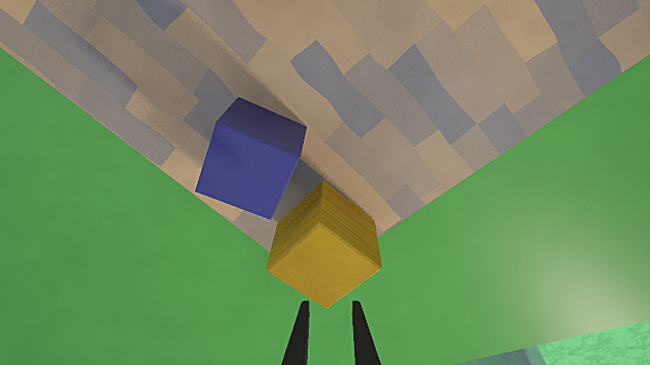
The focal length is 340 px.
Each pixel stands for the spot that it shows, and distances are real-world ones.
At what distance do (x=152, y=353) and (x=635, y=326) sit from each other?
6.777 ft

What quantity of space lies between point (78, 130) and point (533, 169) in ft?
0.800

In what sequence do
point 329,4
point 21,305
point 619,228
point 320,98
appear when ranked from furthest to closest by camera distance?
1. point 21,305
2. point 619,228
3. point 320,98
4. point 329,4

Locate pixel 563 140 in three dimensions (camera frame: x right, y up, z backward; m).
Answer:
(0.122, 0.022, -0.175)

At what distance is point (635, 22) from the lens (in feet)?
0.480

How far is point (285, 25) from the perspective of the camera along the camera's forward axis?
0.151m

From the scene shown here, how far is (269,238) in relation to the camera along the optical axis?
0.698 feet

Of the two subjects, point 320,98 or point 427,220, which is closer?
point 320,98

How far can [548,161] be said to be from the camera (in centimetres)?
18.1

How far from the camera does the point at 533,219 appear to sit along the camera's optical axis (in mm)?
200

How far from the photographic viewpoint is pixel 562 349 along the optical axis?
5.385 ft

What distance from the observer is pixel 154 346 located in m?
0.273

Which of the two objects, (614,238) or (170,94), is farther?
(614,238)

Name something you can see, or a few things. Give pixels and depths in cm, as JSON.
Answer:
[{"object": "block", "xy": [251, 158], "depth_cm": 14.4}, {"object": "cube", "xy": [325, 246], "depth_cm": 16.1}]

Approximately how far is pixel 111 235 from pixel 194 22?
0.478 ft

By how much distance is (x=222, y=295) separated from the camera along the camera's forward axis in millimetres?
241

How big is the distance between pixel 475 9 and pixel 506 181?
0.092 m

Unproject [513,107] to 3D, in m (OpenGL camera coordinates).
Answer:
(0.092, 0.036, -0.167)
